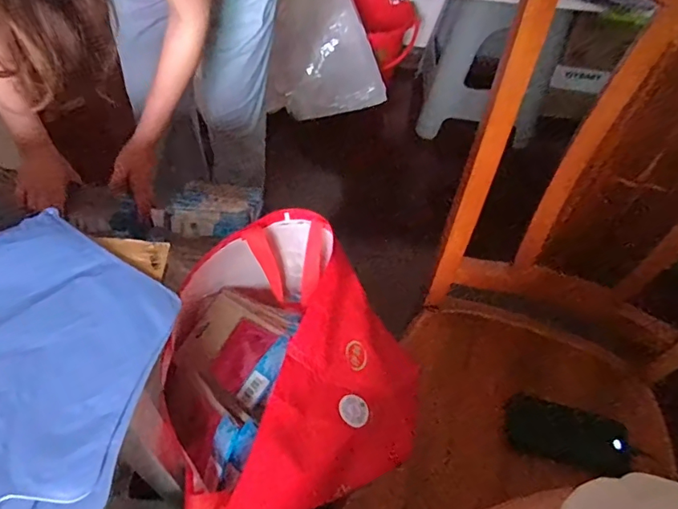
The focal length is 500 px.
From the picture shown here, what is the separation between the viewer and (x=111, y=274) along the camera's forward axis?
41.1cm

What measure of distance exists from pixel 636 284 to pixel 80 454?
759 millimetres

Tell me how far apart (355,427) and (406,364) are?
5.87 inches

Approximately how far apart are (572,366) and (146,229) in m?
0.734

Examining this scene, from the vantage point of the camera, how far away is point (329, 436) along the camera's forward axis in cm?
60.0

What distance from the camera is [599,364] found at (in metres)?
0.811

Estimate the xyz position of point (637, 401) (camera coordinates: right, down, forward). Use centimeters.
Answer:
(44.9, 22.3, 79.5)

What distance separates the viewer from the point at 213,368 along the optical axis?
0.665 m

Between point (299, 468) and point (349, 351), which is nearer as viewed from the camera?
point (299, 468)

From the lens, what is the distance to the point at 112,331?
38.1 cm

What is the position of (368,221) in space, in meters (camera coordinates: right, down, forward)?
(0.096, -0.112, 1.701)

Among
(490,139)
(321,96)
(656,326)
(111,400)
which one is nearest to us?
(111,400)

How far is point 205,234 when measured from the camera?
841 mm

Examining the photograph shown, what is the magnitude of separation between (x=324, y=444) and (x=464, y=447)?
9.16 inches

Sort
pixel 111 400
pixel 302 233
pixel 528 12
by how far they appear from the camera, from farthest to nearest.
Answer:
pixel 302 233
pixel 528 12
pixel 111 400

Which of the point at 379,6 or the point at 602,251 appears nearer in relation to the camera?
the point at 602,251

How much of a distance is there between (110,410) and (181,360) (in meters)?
0.323

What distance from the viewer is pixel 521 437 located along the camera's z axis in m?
0.726

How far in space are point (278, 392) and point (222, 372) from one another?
5.30 inches

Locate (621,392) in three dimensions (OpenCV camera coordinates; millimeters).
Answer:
(429, 210, 800)

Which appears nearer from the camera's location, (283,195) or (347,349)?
(347,349)

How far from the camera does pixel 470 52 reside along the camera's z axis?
1.551 metres

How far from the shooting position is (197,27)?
72.4cm
